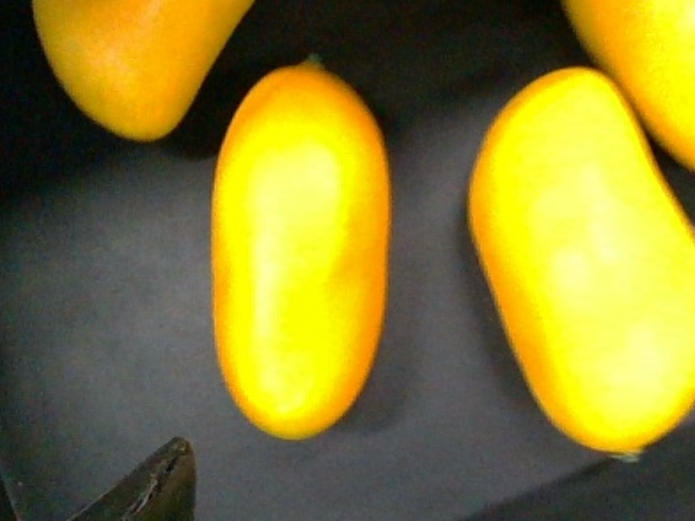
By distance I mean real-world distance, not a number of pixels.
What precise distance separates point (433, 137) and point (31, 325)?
154mm

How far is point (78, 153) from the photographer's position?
0.26m

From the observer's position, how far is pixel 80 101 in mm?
231

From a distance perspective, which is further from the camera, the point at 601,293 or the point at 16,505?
the point at 16,505

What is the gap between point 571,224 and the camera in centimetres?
19.3

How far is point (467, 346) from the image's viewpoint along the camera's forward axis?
0.24m

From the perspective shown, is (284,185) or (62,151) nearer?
(284,185)

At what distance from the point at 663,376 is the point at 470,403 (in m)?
0.07

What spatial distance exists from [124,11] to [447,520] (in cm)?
18.8

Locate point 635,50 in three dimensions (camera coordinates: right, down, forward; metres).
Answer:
(0.086, -0.063, 0.208)

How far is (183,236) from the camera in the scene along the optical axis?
0.837ft

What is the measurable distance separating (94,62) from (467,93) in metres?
0.12

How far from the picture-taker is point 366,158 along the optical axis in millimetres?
201

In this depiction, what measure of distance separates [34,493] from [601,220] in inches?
8.15

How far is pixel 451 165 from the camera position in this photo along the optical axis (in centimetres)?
24.7

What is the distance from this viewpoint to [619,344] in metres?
0.18

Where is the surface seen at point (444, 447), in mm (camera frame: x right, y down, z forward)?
(33, 64, 235)

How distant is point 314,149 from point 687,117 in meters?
0.11

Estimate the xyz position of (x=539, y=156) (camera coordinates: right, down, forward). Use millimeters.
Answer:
(55, -30, 200)

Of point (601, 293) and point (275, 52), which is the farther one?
point (275, 52)

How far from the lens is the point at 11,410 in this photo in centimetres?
25.2
